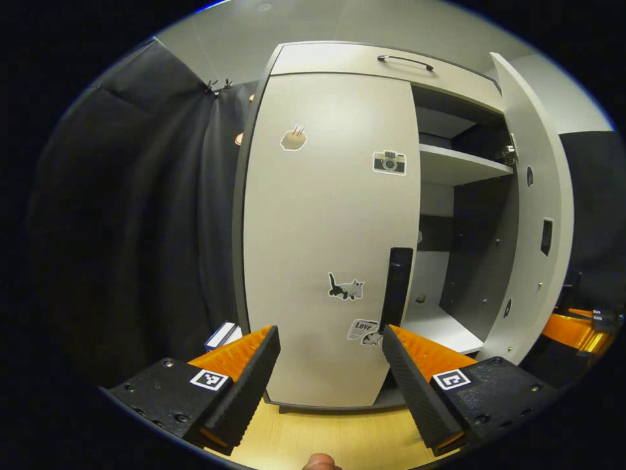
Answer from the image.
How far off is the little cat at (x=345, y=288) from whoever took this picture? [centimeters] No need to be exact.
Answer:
about 26 centimeters
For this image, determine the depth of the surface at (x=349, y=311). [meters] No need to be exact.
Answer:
about 0.26 meters
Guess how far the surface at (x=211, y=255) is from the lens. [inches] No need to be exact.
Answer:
about 24 inches
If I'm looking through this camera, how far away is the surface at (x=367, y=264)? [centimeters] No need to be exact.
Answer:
about 25 centimeters
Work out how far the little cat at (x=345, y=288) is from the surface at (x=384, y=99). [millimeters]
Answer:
about 308 millimeters
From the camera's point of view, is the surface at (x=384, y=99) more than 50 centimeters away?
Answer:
no
